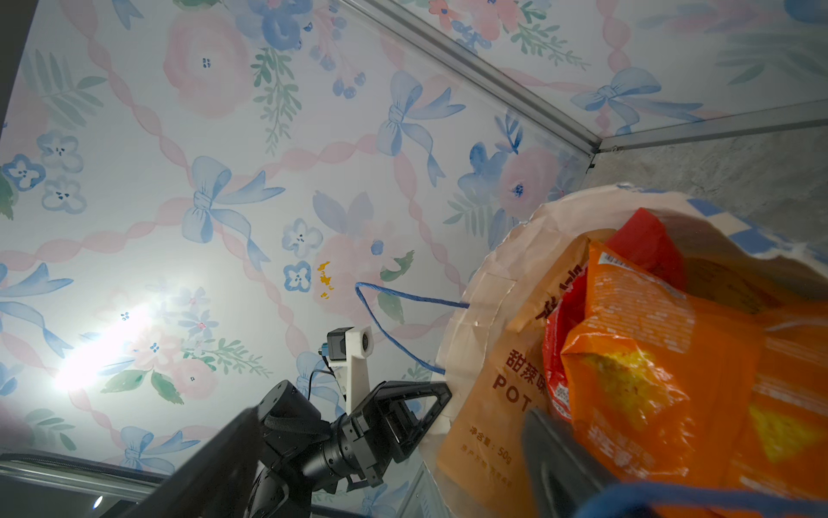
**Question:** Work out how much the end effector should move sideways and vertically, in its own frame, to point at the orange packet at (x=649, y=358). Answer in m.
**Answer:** 0.131 metres to the right / 0.022 metres down

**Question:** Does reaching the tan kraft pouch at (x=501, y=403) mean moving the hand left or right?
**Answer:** Right

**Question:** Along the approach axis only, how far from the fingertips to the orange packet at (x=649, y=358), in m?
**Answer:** 0.051 metres

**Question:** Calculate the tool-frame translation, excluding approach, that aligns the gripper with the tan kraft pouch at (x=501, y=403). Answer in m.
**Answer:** 0.088 metres to the right / 0.122 metres down

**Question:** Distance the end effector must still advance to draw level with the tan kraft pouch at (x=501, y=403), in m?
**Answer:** 0.106 metres

